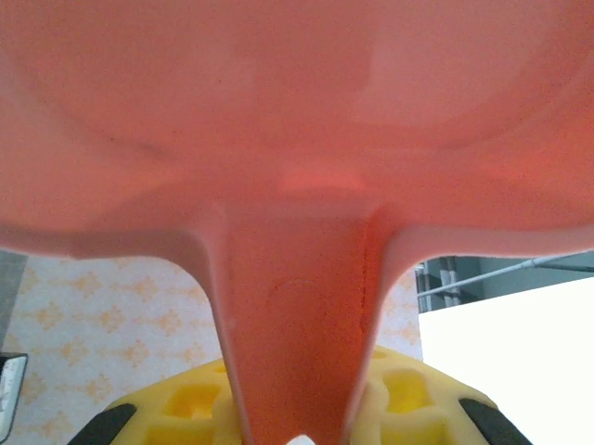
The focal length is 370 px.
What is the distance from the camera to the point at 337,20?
6.8cm

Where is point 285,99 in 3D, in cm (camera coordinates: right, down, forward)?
(-0.1, -2.5, 7.4)

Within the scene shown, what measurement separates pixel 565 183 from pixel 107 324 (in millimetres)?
878

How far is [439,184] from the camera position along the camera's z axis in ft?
0.223

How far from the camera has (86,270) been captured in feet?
2.663

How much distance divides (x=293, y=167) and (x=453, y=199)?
3.0 cm

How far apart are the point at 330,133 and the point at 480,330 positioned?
5.448 ft

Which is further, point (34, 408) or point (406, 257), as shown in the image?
point (34, 408)

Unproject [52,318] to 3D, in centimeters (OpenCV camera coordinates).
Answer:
(-50.6, 20.0, 76.2)

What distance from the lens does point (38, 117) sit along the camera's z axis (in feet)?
0.238

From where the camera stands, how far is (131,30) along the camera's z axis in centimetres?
7.0

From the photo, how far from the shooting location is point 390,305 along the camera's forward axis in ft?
3.106

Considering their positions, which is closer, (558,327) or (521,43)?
(521,43)

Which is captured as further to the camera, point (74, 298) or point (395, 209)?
point (74, 298)

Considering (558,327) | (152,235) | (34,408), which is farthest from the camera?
(558,327)

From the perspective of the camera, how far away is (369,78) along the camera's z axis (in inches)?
2.80

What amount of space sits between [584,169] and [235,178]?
0.204ft

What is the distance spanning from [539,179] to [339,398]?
2.14 inches

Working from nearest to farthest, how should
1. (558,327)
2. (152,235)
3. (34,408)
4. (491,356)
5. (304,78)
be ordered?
(152,235) < (304,78) < (34,408) < (558,327) < (491,356)

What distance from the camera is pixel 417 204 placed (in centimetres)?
6.2

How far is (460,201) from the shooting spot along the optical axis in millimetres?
63

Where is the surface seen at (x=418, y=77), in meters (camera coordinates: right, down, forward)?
(0.024, -0.028, 0.070)

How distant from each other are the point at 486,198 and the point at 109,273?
0.889m
